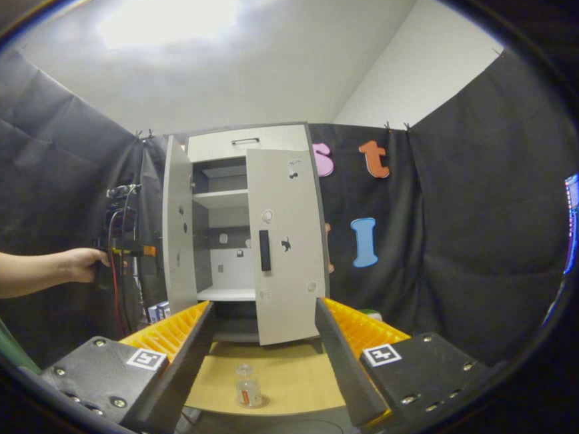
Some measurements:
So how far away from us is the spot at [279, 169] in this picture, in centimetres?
around 78.2 cm
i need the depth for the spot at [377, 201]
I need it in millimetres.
around 1189 mm
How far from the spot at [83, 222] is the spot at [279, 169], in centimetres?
around 80.6 cm
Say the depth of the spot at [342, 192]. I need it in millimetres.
around 1178 mm
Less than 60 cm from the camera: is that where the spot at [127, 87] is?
no
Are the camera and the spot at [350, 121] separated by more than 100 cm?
yes
